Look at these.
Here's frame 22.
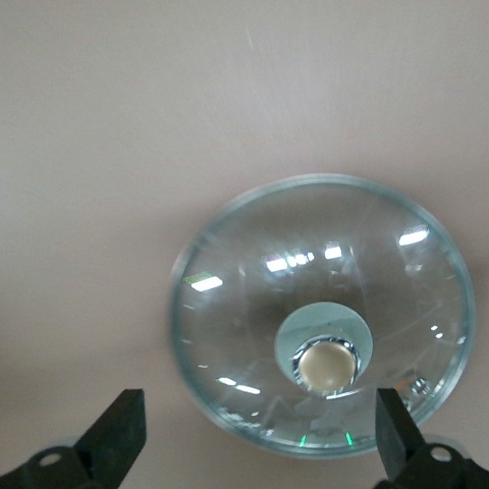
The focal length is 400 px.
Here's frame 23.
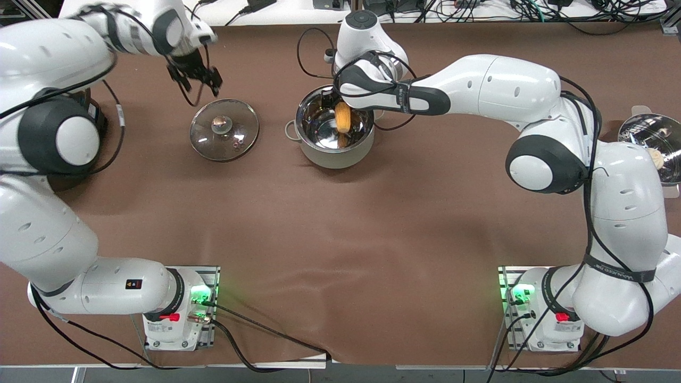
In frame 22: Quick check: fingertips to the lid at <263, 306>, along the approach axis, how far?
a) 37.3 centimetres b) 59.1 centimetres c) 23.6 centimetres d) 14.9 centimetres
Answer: d
